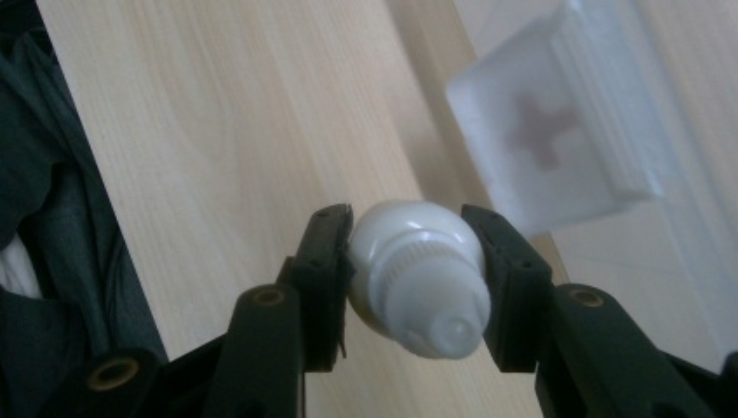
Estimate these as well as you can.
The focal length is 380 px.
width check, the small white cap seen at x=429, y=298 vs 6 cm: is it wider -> no
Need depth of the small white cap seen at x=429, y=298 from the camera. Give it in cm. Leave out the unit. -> 6.8
